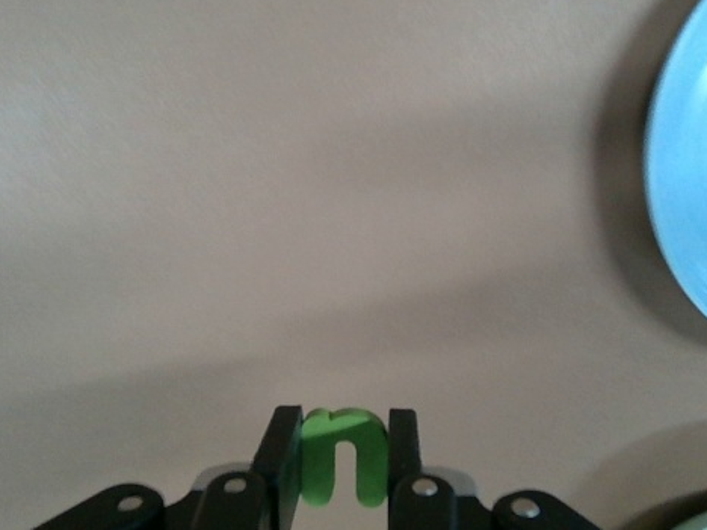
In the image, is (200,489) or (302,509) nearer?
(200,489)

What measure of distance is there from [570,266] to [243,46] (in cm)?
17.5

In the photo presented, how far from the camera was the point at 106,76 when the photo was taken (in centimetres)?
23.4

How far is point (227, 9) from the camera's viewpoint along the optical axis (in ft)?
0.761

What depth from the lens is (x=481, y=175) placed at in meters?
0.257

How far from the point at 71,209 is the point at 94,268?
26 mm

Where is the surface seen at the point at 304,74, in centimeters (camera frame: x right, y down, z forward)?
(-2.0, -7.9, 24.0)

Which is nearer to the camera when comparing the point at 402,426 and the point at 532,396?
the point at 402,426

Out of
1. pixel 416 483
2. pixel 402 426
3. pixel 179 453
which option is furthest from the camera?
pixel 179 453

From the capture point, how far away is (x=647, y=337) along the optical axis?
0.928ft

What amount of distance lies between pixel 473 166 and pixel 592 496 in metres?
0.182

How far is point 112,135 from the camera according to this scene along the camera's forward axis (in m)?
0.239

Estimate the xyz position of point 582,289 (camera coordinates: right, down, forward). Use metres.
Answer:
(0.109, 0.011, 0.274)

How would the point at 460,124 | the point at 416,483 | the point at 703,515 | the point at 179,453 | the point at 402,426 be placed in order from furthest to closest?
the point at 703,515 > the point at 179,453 > the point at 460,124 > the point at 402,426 > the point at 416,483

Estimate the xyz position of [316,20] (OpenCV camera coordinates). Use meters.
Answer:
(-0.015, -0.100, 0.236)

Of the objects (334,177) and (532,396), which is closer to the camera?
(334,177)

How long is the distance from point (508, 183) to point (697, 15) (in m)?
0.101

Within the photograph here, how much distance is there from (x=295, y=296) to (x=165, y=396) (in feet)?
0.239

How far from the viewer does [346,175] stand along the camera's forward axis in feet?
0.825

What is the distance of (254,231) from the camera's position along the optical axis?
0.253 meters

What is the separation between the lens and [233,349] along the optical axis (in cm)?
26.4

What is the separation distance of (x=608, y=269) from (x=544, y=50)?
106 millimetres

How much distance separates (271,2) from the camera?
0.764 ft
